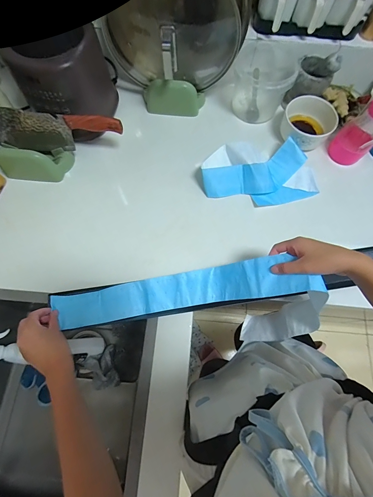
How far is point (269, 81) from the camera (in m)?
0.601
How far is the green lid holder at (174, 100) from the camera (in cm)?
66.8
